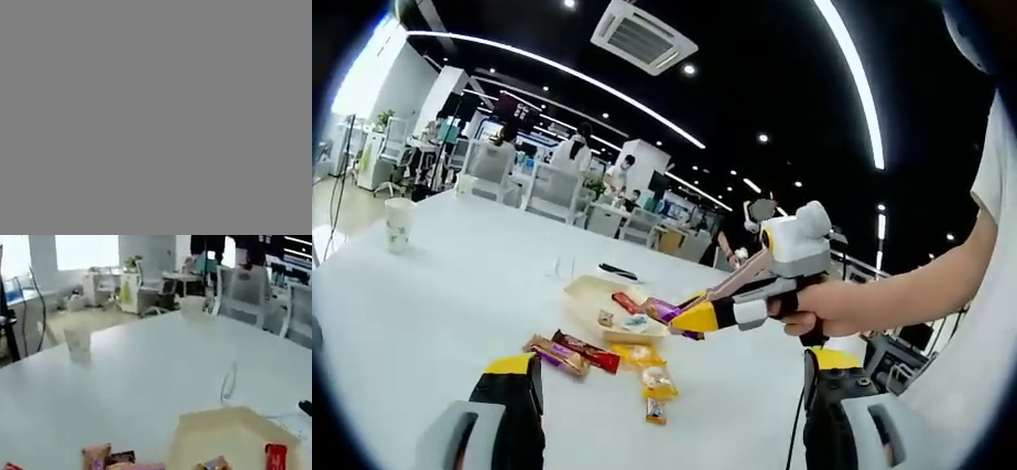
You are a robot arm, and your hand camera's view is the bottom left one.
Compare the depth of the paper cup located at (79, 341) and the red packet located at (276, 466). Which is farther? paper cup
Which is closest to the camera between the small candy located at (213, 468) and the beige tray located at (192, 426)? small candy
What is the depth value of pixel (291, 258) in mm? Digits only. 5295
